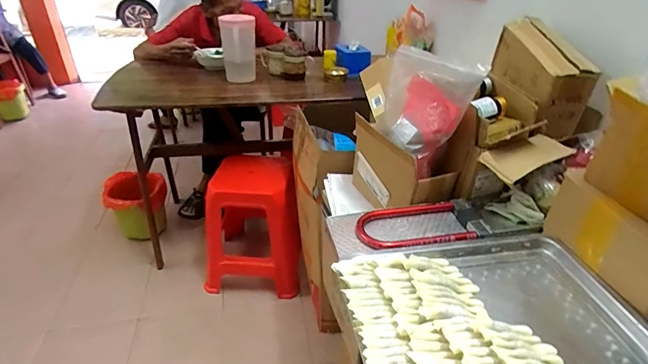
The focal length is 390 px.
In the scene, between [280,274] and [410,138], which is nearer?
[410,138]

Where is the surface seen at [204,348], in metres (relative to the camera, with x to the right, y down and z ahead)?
(-0.414, 0.575, 1.331)

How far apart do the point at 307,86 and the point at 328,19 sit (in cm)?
115.0

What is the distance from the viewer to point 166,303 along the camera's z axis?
1.47 m

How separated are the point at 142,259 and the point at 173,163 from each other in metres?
0.59

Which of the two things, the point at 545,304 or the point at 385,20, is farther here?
the point at 385,20

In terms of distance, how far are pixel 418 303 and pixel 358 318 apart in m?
0.09

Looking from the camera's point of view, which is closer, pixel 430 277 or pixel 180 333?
pixel 430 277

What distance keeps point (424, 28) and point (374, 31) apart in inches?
25.80

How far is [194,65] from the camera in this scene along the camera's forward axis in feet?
5.06

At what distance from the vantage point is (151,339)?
4.412 ft

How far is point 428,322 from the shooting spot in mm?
502

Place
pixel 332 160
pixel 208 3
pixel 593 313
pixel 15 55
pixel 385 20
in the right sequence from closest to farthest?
pixel 593 313 < pixel 332 160 < pixel 208 3 < pixel 385 20 < pixel 15 55

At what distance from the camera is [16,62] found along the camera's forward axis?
2.19 m

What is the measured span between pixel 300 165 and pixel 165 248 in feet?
2.86

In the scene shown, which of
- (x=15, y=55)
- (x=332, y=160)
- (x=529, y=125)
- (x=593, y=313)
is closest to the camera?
(x=593, y=313)

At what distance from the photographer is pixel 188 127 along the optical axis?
2.62 metres

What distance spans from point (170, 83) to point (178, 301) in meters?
0.82

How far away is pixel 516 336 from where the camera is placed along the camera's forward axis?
496mm

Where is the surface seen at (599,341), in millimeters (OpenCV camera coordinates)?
(370, 214, 517)

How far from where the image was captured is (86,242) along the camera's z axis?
1.79m

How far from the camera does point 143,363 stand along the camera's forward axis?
1.27m

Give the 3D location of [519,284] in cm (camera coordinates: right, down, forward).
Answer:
(30.6, 16.1, 60.4)
